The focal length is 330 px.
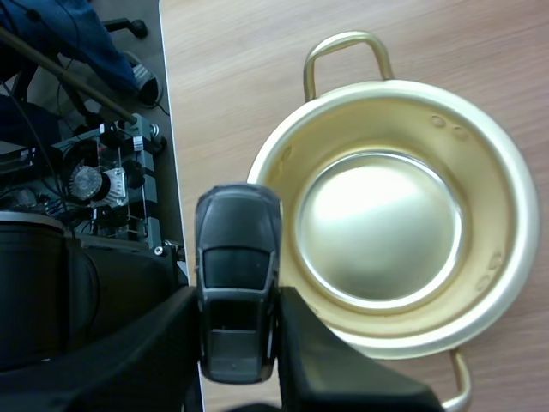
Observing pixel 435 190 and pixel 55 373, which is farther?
pixel 435 190

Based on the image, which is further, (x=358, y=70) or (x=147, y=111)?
(x=147, y=111)

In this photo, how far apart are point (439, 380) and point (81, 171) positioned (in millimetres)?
879

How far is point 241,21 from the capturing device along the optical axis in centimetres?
31.4

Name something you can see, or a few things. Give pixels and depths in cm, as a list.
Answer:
- dark car [238, 282]: 9.9 cm

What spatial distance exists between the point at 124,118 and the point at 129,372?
101.9 centimetres

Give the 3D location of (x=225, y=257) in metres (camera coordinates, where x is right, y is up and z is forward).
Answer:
(-0.015, -0.014, 0.098)

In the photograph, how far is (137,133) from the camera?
0.94 m

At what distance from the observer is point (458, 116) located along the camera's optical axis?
0.18 metres

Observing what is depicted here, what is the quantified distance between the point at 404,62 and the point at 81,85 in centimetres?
82.6

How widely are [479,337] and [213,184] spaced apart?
233mm

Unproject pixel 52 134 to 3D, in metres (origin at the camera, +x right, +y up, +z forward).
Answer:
(-0.788, 0.265, 1.159)

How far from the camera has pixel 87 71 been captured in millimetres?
1276

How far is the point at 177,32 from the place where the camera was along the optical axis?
340 mm

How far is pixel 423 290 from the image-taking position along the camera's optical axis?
219mm

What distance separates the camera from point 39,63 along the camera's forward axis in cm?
71.3

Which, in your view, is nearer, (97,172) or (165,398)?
(165,398)

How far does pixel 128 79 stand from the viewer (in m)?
1.05
